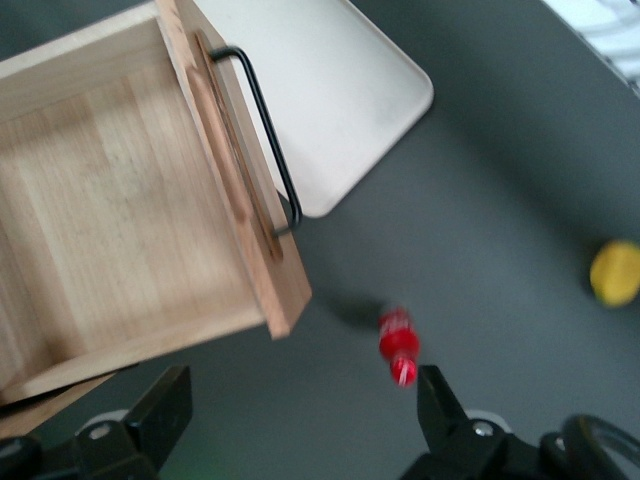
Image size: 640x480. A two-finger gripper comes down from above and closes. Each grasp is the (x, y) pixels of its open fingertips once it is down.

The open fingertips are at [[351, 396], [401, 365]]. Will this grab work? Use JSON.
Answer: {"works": false, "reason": "finger_hits_object"}

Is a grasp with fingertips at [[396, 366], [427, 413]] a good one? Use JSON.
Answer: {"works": false, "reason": "finger_hits_object"}

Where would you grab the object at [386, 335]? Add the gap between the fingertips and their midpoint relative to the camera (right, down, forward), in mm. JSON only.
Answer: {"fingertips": [[376, 375], [425, 343]], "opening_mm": 69, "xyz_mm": [88, 138, 443]}

